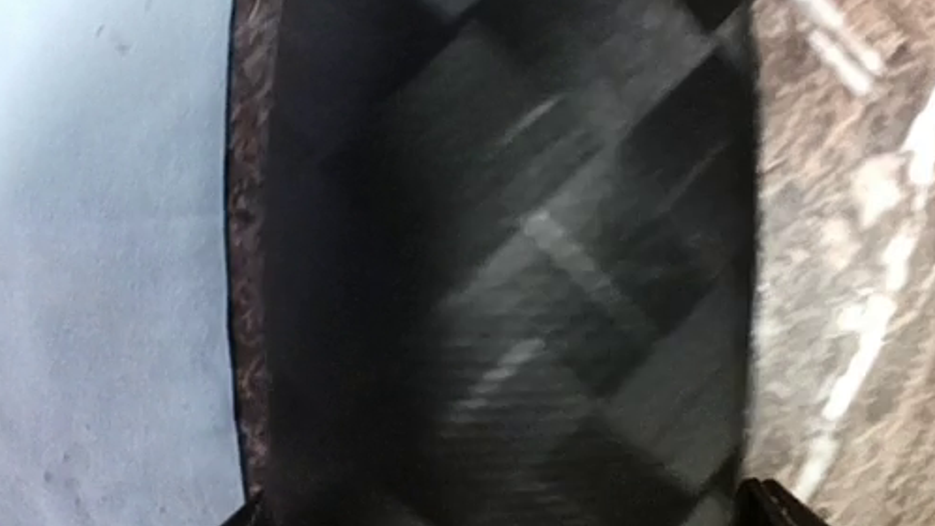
The gripper needs to line up with the light blue cloth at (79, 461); what side-to-side move does that take, in mm? Just the number. Positive means right.
=> -85
Ignoring left-right and up-down, how far ahead of the fingers along the tool axis is the light blue cloth, in mm? Just the number.
=> 5
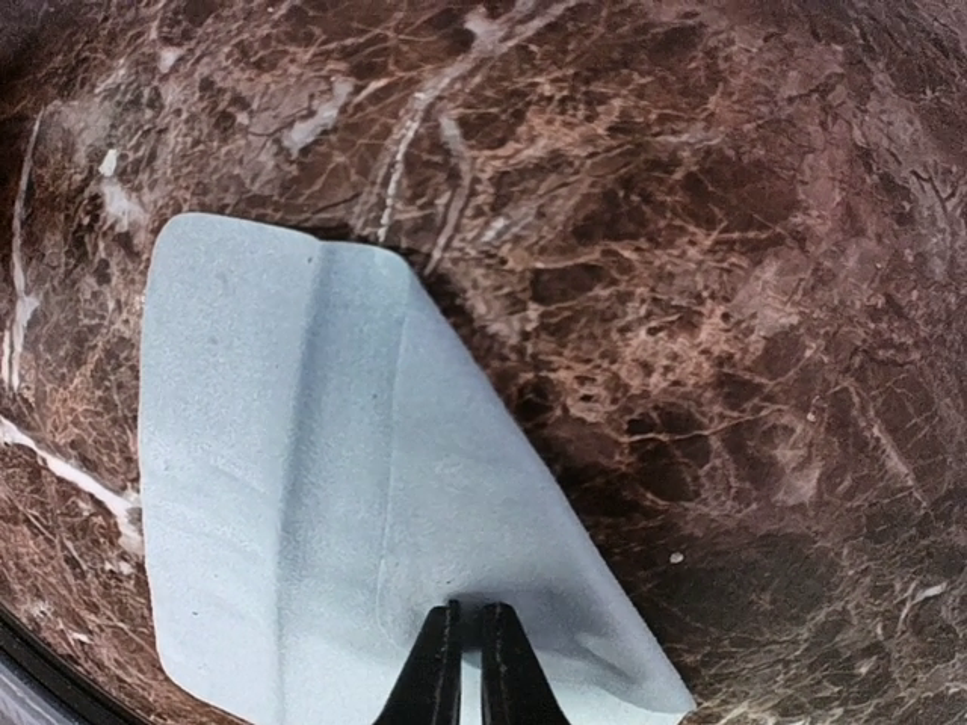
The gripper needs to line up with the light blue cloth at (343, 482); what side-to-side move does that take, in mm? Just the number. Count right as positive.
=> -23
Ignoring left-right and up-down, how far ahead of the fingers along the tool axis is the light blue cloth, in mm? Just the number.
=> 11
